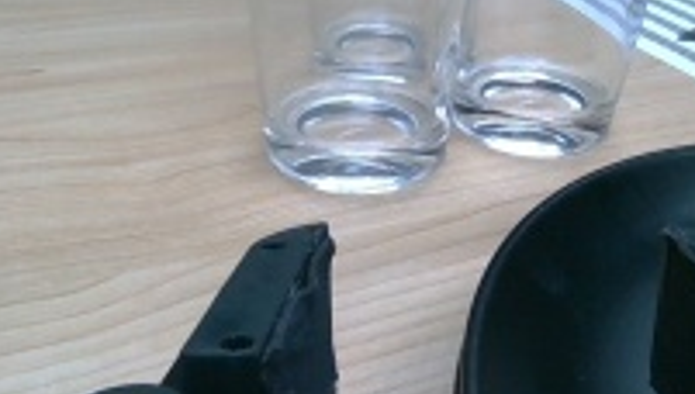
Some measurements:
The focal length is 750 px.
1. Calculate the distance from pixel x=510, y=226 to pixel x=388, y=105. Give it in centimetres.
The distance is about 5.4 cm.
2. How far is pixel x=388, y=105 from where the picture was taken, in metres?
0.231 m, roughly.
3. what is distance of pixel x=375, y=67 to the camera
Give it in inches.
Depth: 8.8 in.
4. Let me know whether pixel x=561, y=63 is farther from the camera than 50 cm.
nope
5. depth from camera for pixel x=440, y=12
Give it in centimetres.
Looks like 22.0 cm.
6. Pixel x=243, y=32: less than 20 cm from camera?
nope
